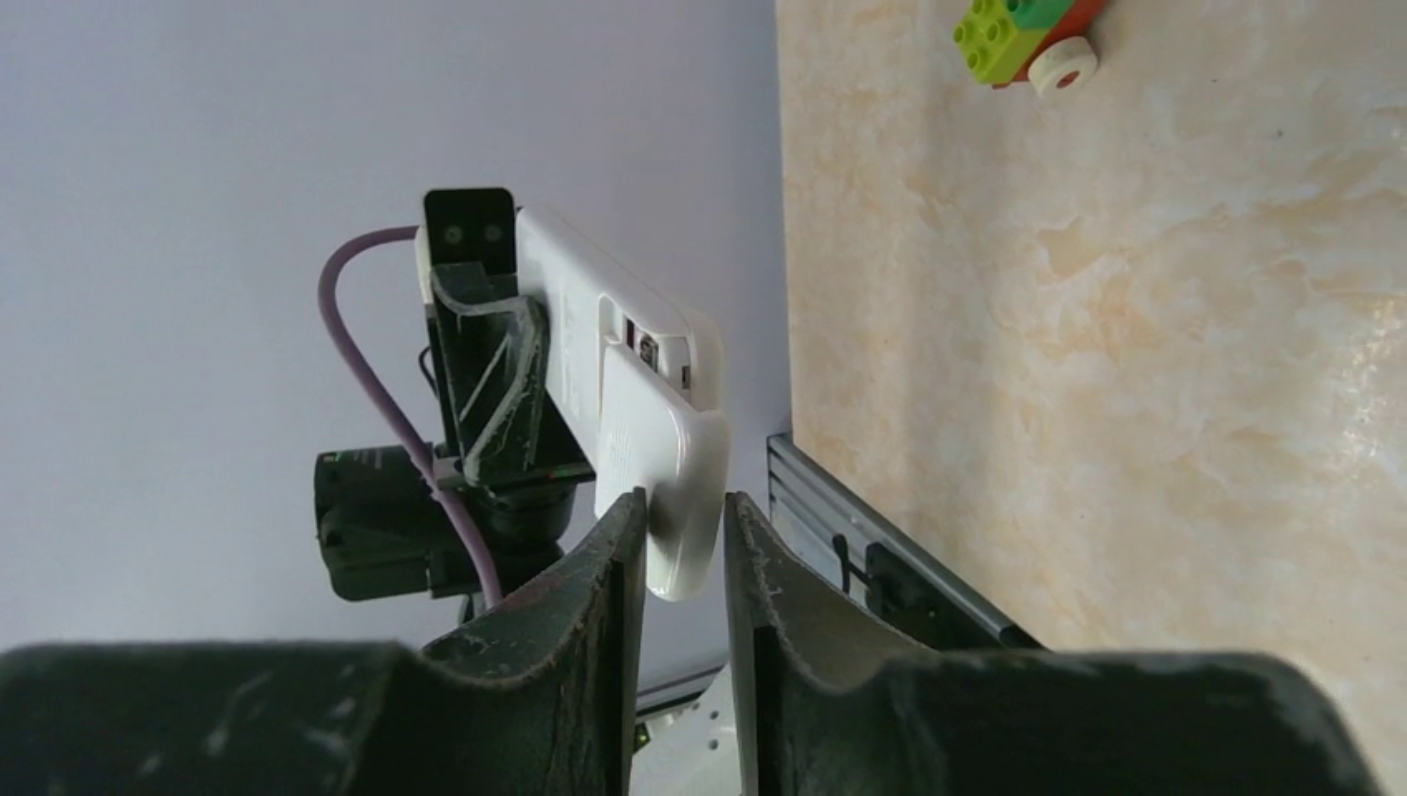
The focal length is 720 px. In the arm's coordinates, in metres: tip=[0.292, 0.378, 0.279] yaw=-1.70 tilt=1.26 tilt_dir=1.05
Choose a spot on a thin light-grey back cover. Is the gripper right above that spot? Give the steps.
Thin light-grey back cover: at (661, 443)
Where the gripper would land: (684, 501)
Offset right in the picture ≈ -0.004 m
Offset up in the picture ≈ 0.013 m
Picture right, in the arm's axes = (cos(yaw), sin(yaw)) = (cos(-1.70), sin(-1.70)) = (-0.129, -0.992)
Picture up, in the arm's axes = (-sin(yaw), cos(yaw)) = (0.992, -0.129)
Move = offset right * picture right + offset up * picture up = -0.004 * (-0.129, -0.992) + 0.013 * (0.992, -0.129) = (0.013, 0.002) m
Goal = tip + move = (0.292, 0.378) + (0.013, 0.002) = (0.305, 0.380) m
Distance to move = sqrt(0.013^2 + 0.002^2) = 0.013 m
Lined up (within 0.02 m)? 0.013 < 0.02, so yes
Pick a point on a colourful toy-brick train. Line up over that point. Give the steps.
Colourful toy-brick train: at (1021, 35)
Where the gripper would land: (684, 501)
Offset right in the picture ≈ -0.170 m, after correcting for the viewing angle (in raw pixels, the point is right of the landing spot)
Offset up in the picture ≈ 0.084 m
Picture right, in the arm's axes = (cos(yaw), sin(yaw)) = (cos(-1.70), sin(-1.70)) = (-0.129, -0.992)
Picture up, in the arm's axes = (-sin(yaw), cos(yaw)) = (0.992, -0.129)
Move = offset right * picture right + offset up * picture up = -0.170 * (-0.129, -0.992) + 0.084 * (0.992, -0.129) = (0.105, 0.158) m
Goal = tip + move = (0.292, 0.378) + (0.105, 0.158) = (0.397, 0.536) m
Distance to move = sqrt(0.105^2 + 0.158^2) = 0.190 m
Lined up to begin with (within 0.02 m)? 0.190 >= 0.02, so no
